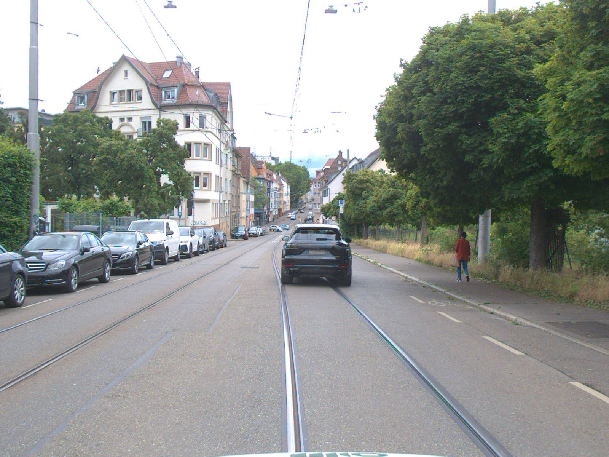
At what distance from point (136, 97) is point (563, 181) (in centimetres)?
6634

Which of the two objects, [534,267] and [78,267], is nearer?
[78,267]

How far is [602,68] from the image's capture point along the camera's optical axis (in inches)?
385

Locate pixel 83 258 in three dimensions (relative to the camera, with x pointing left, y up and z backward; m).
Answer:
(5.74, -0.75, -16.02)

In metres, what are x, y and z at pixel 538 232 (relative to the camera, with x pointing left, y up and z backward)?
(-6.64, -0.10, -17.40)

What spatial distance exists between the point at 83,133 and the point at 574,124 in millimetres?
55265

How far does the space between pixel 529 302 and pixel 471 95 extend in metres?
4.73

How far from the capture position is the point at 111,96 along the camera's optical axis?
75.5 m

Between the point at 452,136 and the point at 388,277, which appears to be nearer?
the point at 452,136

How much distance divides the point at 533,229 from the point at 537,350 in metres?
9.85

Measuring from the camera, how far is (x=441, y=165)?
52.7ft

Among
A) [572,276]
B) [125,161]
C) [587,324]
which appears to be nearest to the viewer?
[587,324]

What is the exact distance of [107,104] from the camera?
2974 inches

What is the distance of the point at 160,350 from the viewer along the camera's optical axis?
777 centimetres

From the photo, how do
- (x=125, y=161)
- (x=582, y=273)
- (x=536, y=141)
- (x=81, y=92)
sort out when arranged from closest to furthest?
(x=536, y=141), (x=582, y=273), (x=125, y=161), (x=81, y=92)

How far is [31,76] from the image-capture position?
71.6 ft

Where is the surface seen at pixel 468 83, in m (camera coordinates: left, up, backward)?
(-3.73, 3.13, -13.92)

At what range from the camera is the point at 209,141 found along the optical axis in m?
71.9

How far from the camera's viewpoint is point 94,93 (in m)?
78.0

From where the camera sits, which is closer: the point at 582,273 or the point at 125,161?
the point at 582,273

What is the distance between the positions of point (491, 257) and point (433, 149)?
319 inches

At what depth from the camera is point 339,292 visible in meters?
15.3

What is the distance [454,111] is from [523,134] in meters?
1.73
